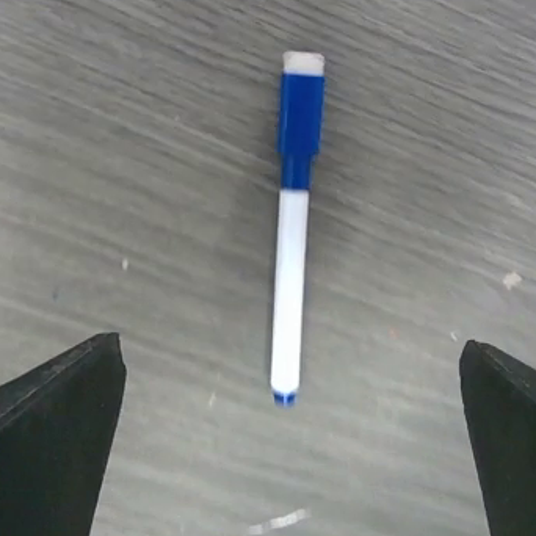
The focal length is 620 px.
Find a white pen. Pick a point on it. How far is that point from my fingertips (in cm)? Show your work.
Where the fingertips would meet: at (290, 350), depth: about 14.9 cm
White pen: at (301, 105), depth: about 17.9 cm
Forward = object depth - fingertip depth = 17.9 - 14.9 = 3.0 cm
Right of the fingertips: about 0.3 cm
Down from the fingertips: about -6.8 cm
Straight-line distance = sqrt(forward^2 + right^2 + down^2) = sqrt(3.0^2 + 0.3^2 + (-6.8)^2) = 7.4 cm
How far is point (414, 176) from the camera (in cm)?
19.8
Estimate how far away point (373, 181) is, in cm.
19.7
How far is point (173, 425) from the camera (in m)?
0.21
